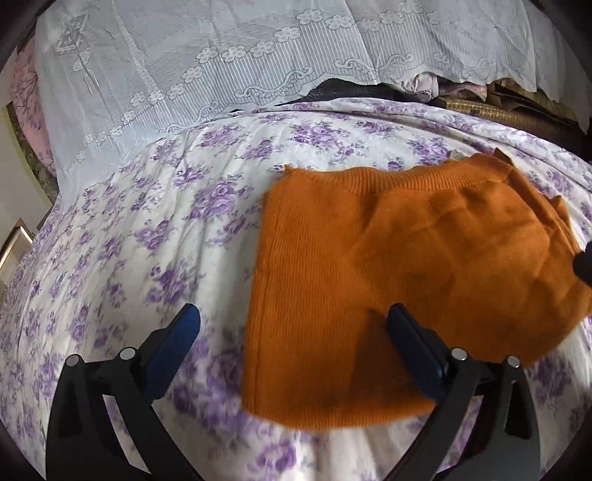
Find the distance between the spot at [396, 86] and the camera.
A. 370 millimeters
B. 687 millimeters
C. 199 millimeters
A
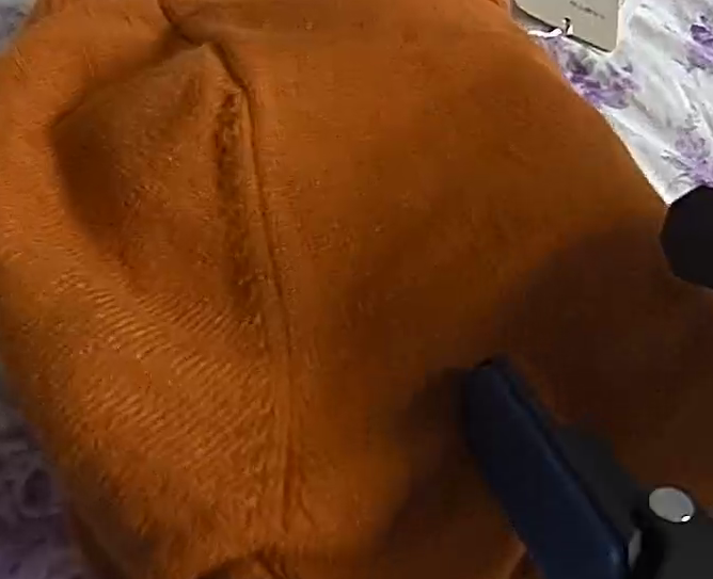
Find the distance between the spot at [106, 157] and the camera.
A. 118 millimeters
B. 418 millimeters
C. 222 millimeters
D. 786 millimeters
A
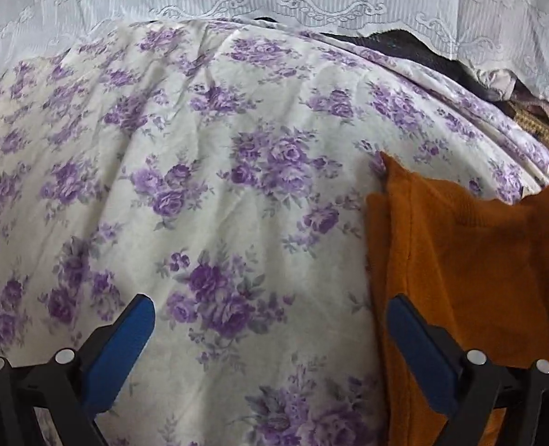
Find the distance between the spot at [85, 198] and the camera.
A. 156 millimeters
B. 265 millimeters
A
